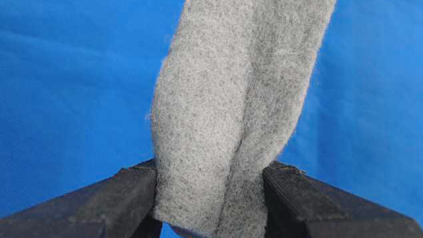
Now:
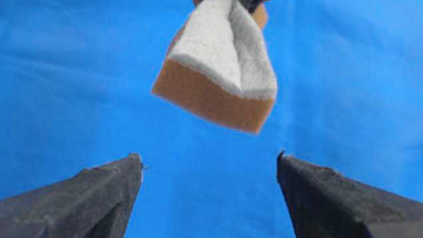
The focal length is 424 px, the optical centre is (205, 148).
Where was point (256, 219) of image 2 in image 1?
hidden
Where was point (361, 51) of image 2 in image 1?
[411, 10]
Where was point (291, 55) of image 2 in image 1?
hidden
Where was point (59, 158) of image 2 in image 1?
[34, 160]
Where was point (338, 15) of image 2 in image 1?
out of view
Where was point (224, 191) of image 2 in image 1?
hidden
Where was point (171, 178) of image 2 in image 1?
hidden
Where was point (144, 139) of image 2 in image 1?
[138, 133]
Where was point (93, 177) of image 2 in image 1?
on the gripper
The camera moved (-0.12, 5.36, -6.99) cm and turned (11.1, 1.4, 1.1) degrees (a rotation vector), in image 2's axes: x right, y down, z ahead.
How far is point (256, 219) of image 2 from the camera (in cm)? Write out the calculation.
In image 1: hidden, so can't triangulate
Depth ~ 32.9 cm
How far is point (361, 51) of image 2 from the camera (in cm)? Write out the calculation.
In image 1: (411, 10)
Lens distortion: small
Corrected for the turn = (411, 10) rotated by (-11.1, -1.4, -1.1) degrees = (388, 94)
Disparity in y = 94 - 51 = 43 px
Pixels from centre = 94 - 148 = -54 px
Depth = (focal length * move down - pixels from centre * move ahead) / disparity = (424 * 5.36 - (-54) * (-6.99)) / 43 = (2272.64 - 377.46) / 43 = 1895.18 / 43 = 44.1 cm
